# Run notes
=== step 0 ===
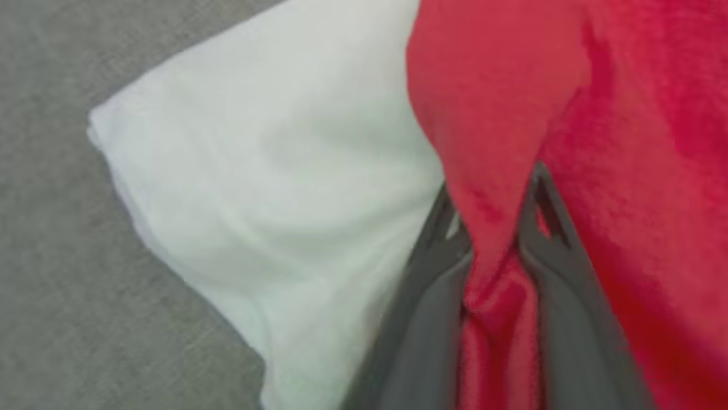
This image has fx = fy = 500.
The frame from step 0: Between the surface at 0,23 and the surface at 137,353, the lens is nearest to the surface at 137,353.
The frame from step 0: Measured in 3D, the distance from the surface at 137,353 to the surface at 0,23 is 104mm.
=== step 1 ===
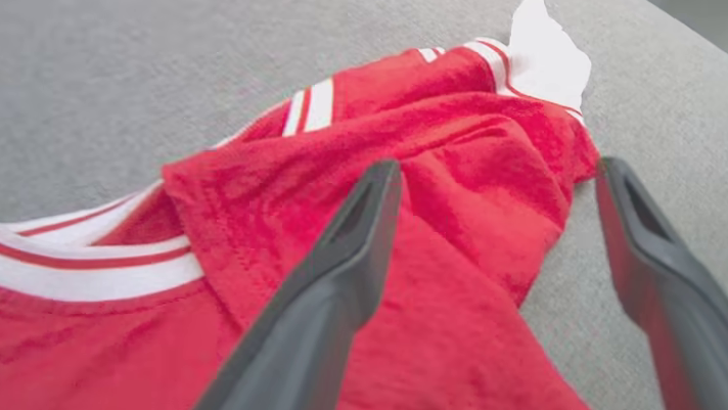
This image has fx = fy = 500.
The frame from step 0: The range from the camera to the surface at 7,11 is 158mm.
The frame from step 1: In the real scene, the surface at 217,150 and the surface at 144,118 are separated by 65mm, point to point.
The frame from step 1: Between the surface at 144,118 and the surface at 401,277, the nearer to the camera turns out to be the surface at 401,277.
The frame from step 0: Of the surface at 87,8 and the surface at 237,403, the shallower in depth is the surface at 237,403.
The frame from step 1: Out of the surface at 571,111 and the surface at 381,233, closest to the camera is the surface at 381,233.
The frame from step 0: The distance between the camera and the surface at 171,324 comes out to 131mm.
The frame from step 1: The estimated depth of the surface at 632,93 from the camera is 357mm.
